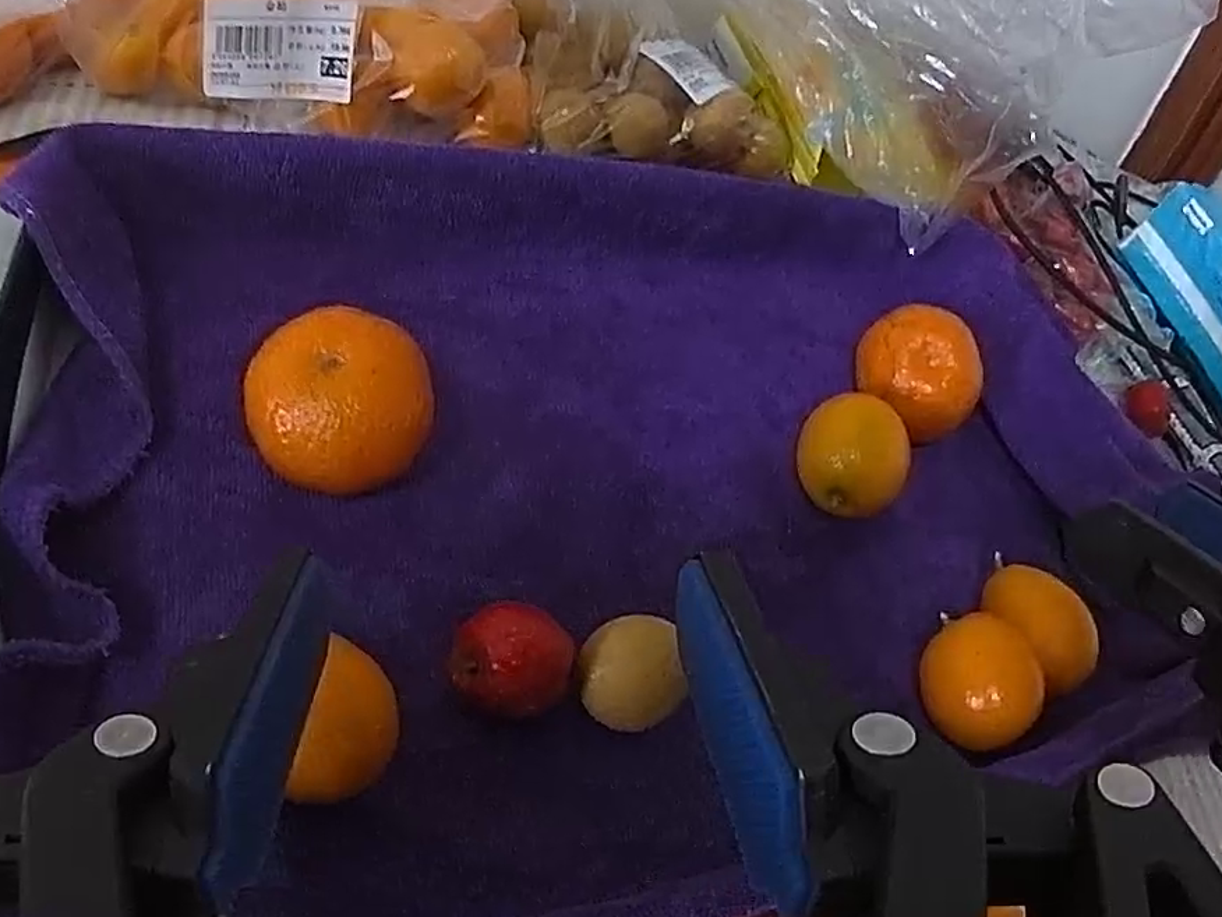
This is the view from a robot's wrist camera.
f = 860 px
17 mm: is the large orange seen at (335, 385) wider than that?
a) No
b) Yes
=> b
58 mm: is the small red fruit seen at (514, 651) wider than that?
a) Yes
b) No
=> b
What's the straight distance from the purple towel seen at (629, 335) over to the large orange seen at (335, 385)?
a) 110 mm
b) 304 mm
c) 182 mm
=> a
